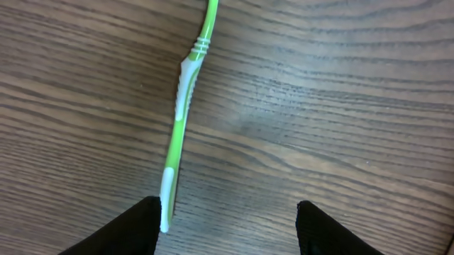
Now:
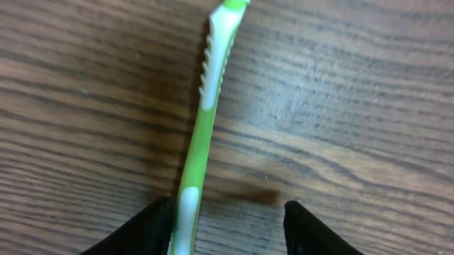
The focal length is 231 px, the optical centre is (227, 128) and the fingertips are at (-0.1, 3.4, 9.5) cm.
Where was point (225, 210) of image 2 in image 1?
[198, 184]
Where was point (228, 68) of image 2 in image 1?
[197, 93]
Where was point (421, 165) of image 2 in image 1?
[331, 156]
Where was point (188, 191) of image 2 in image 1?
[167, 169]
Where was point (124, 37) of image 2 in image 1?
[132, 74]
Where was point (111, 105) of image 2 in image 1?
[125, 117]
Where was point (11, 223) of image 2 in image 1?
[65, 190]
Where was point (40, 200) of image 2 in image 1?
[82, 176]
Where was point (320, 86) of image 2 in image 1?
[260, 104]
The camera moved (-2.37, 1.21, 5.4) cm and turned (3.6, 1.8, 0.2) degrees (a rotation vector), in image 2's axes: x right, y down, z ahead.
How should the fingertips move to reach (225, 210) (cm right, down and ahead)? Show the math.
Same point in image 1: (198, 184)
Lens distortion: small
Without the rotation = (198, 184) rotated by (-3.6, -1.8, -0.2) degrees = (190, 200)
Disparity in x = 190 - 225 = -35 px
Pixels from centre = 190 - 227 = -37 px
Depth = (focal length * move right - pixels from centre * move ahead) / disparity = (231 * (-2.37) - (-37) * 5.4) / (-35) = (-547.47 - (-199.8)) / (-35) = -347.67 / (-35) = 9.9 cm
Right of the camera = (x - centre x) * depth / focal length = (225 - 227) * 9.9 / 231 = -0.1 cm
Down from the camera = (y - centre y) * depth / focal length = (210 - 128) * 9.9 / 231 = 3.5 cm
Offset = (right, down, depth) - fingertips = (-0.1, 3.5, 9.9) - (-0.1, 3.4, 9.5) = (0.0, 0.1, 0.4) cm
Between the fingers? yes
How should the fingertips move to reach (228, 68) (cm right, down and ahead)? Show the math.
Same point in image 1: (197, 93)
Lens distortion: small
Without the rotation = (197, 93) rotated by (-3.6, -1.8, -0.2) degrees = (190, 108)
Disparity in y = 108 - 68 = 40 px
Pixels from centre = 108 - 128 = -20 px
Depth = (focal length * move down - pixels from centre * move ahead) / disparity = (231 * 1.21 - (-20) * 5.4) / 40 = (279.51 - (-108)) / 40 = 387.51 / 40 = 9.7 cm
Right of the camera = (x - centre x) * depth / focal length = (228 - 227) * 9.7 / 231 = 0.0 cm
Down from the camera = (y - centre y) * depth / focal length = (68 - 128) * 9.7 / 231 = -2.5 cm
Offset = (right, down, depth) - fingertips = (0.0, -2.5, 9.7) - (-0.1, 3.4, 9.5) = (0.1, -5.9, 0.2) cm
Between the fingers? no
